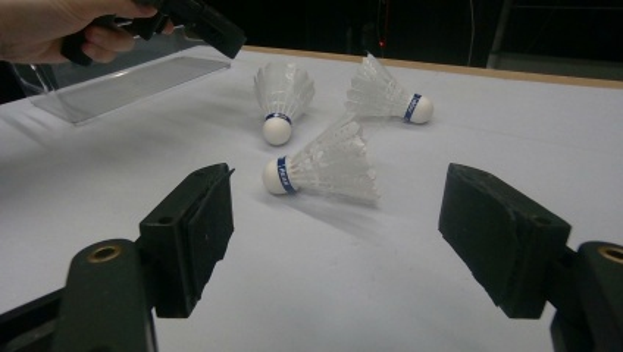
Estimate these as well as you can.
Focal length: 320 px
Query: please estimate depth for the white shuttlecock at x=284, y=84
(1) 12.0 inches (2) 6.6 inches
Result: (1)
